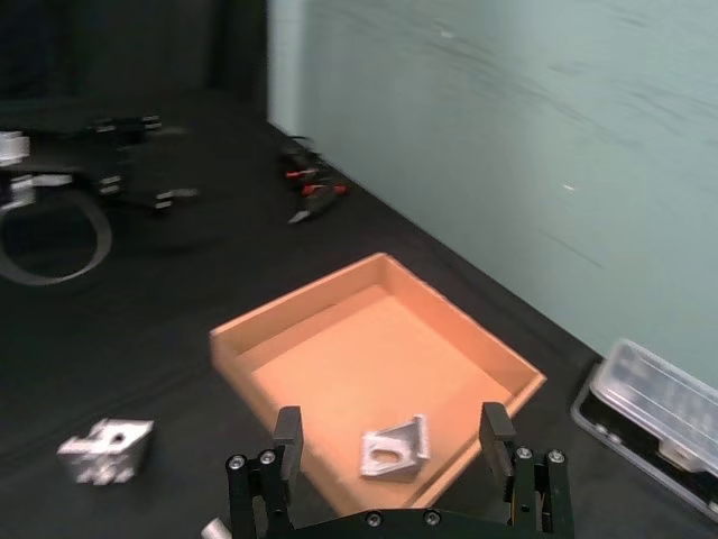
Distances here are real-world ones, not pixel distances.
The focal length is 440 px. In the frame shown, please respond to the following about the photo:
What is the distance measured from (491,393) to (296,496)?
7.87 inches

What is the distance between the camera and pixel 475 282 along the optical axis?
0.529 meters

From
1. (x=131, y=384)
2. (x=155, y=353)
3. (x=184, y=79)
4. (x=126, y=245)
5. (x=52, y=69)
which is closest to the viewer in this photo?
(x=131, y=384)

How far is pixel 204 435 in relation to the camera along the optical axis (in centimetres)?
32.4

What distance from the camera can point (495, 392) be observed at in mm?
408

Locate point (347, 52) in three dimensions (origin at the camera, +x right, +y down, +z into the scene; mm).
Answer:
(-24, -481, 969)

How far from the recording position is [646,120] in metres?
0.598

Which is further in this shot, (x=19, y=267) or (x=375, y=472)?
(x=19, y=267)

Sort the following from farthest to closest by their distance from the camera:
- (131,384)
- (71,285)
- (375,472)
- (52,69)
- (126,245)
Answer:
1. (52,69)
2. (126,245)
3. (71,285)
4. (131,384)
5. (375,472)

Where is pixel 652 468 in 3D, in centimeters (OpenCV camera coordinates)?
(24.6, 16.6, 36.7)

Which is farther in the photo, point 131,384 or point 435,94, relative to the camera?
point 435,94

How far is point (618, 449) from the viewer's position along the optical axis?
0.378 m

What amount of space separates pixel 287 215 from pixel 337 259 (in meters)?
0.100

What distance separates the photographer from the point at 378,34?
89.1 centimetres

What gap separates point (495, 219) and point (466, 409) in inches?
20.32

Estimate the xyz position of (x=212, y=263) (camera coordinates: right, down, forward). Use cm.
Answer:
(-15.4, -0.8, 46.7)

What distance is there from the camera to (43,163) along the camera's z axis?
1.141 ft

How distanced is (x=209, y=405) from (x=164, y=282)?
14.9 centimetres

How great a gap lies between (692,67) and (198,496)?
706 mm

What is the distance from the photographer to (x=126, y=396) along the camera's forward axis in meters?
0.335

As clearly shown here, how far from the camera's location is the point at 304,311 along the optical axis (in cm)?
42.1

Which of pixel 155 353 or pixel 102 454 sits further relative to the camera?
pixel 155 353

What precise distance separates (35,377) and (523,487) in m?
0.358
